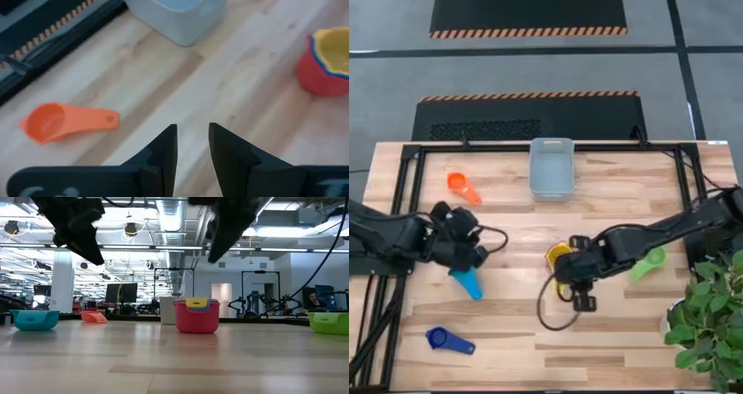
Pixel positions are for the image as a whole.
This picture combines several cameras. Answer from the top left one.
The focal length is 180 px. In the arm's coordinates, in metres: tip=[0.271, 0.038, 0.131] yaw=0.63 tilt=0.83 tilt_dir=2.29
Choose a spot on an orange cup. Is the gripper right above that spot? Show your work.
Orange cup: at (66, 120)
Spot straight below the gripper: (194, 163)
Error right in the image ≈ -0.186 m
Error up in the image ≈ 0.059 m
Image right, in the arm's axes = (cos(yaw), sin(yaw)) = (cos(0.63), sin(0.63)) = (0.808, 0.589)
Image up, in the arm's axes = (-sin(yaw), cos(yaw)) = (-0.589, 0.808)
Move = error right · image right + error up · image up = -0.186 · (0.808, 0.589) + 0.059 · (-0.589, 0.808) = (-0.185, -0.062) m
New position = tip + move = (0.271, 0.038) + (-0.185, -0.062) = (0.086, -0.024) m
Length of the move = √((-0.185)² + (-0.062)²) = 0.195 m
Lined up (within 0.02 m)? 0.195 ≥ 0.02, so no
